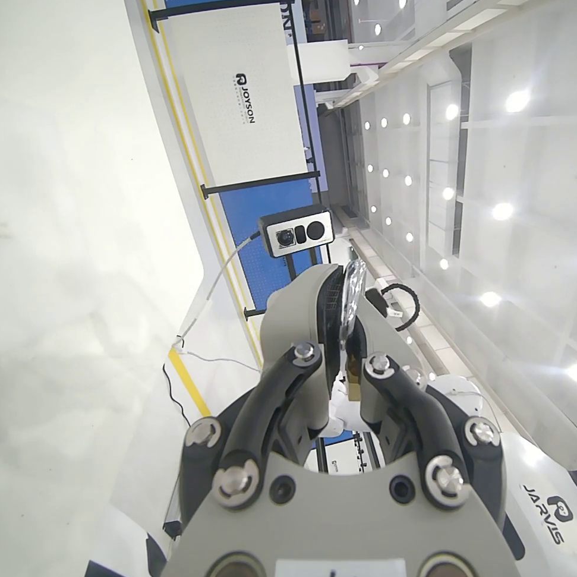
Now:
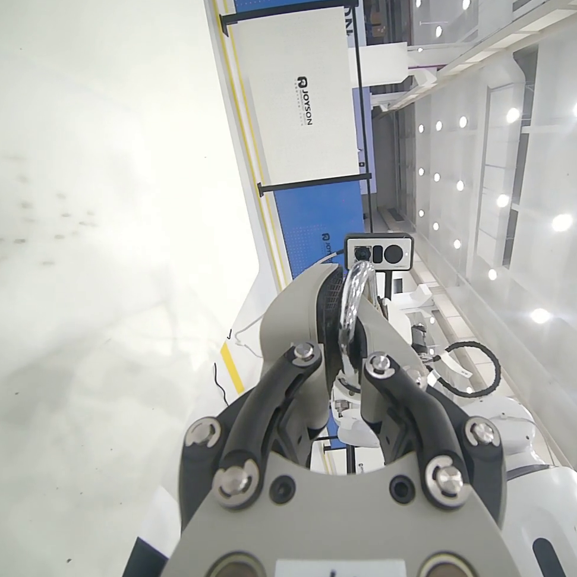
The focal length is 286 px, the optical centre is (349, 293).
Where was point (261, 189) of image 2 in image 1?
[205, 191]
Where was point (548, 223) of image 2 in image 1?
[490, 212]
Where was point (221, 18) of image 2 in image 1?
[150, 14]
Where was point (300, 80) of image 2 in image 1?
[239, 77]
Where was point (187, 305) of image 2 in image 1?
[125, 313]
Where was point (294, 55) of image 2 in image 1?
[231, 52]
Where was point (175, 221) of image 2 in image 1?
[103, 226]
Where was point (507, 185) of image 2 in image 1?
[451, 179]
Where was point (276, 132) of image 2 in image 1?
[217, 131]
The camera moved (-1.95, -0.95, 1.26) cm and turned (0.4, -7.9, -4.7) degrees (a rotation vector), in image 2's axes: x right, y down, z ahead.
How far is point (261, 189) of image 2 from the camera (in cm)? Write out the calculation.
Same point in image 1: (205, 191)
Lens distortion: small
Corrected for the turn = (205, 191) rotated by (-0.4, 7.9, 4.7) degrees = (260, 189)
Parallax in x = 260 - 261 = -1 px, too small to triangulate
Depth by eye: about 273.6 cm
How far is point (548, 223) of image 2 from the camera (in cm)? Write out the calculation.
Same point in image 1: (490, 212)
Lens distortion: too large to triangulate
Depth by eye: about 474.7 cm
